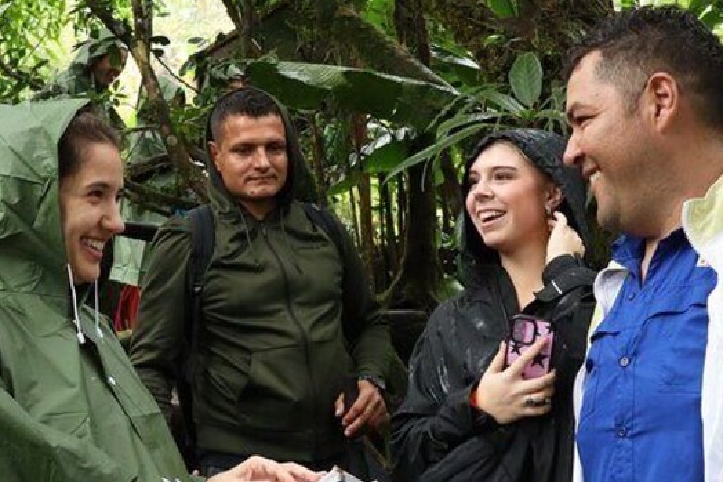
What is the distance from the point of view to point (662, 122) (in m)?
2.59

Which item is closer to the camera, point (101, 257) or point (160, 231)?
point (101, 257)

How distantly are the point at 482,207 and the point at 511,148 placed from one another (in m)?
0.19

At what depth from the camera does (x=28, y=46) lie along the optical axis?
340 inches

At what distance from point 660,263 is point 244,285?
6.54 ft

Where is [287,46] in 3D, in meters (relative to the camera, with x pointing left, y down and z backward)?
(0.37, -0.99, -6.92)

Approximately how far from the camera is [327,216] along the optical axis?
15.4 feet

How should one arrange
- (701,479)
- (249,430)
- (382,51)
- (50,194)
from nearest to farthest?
(701,479) < (50,194) < (249,430) < (382,51)

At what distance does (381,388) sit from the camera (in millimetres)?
4423

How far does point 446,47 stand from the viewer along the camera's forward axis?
7381mm

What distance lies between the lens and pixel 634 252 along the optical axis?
2.75 m

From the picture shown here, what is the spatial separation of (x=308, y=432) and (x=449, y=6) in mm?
2136

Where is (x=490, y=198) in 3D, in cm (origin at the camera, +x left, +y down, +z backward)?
(-35, -11, -362)

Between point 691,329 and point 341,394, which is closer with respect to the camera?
point 691,329

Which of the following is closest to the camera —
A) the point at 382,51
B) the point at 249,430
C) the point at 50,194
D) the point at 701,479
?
the point at 701,479

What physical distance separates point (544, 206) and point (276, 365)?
1.13 metres

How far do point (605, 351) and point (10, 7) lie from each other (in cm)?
652

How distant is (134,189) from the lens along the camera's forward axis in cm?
641

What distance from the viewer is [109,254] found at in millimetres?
3493

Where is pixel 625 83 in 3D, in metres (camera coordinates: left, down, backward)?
(-0.51, -0.31, -2.63)

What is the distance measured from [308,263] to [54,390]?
175 centimetres

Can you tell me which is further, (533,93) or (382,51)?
(382,51)

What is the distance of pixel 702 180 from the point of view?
8.53ft
